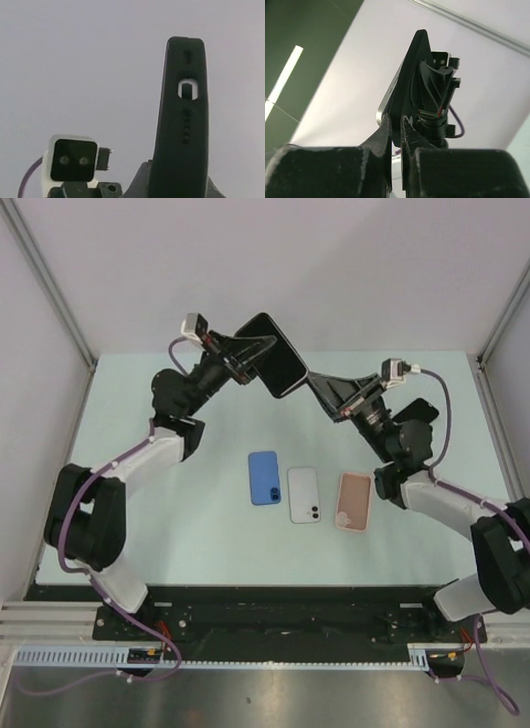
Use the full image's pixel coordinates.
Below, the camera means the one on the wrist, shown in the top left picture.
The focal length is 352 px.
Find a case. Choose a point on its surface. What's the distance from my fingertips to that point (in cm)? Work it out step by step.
Where the fingertips would meet: pixel (174, 168), depth ≈ 14.9 cm
Case: pixel (181, 108), depth ≈ 9.6 cm
Ahead = object depth - fingertip depth = 9.6 - 14.9 = -5.3 cm
Right of the fingertips ≈ 0.3 cm
Down from the fingertips ≈ -2.3 cm
Distance = √(ahead² + right² + down²) = √((-5.3)² + 0.3² + (-2.3)²) = 5.8 cm
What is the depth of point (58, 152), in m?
0.33
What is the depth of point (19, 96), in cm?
71.2
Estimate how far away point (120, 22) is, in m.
0.76
